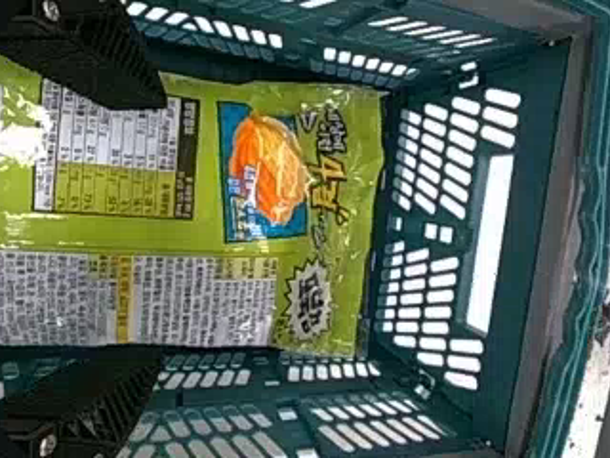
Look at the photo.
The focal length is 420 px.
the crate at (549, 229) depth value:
15.9 cm
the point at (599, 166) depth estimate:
14.7 cm
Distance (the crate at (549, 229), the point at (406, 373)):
13.1 cm
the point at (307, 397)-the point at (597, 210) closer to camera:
the point at (597, 210)
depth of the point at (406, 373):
25.0 cm
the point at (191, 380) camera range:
22.9 cm
